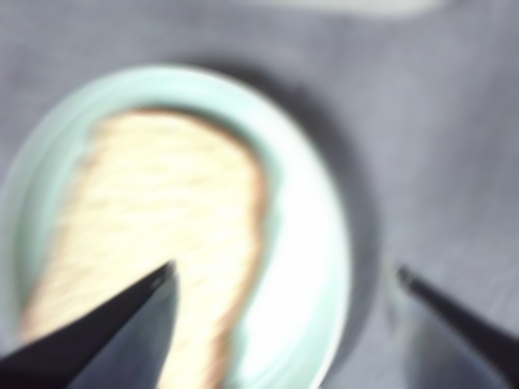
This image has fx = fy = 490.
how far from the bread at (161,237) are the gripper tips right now 0.132 meters
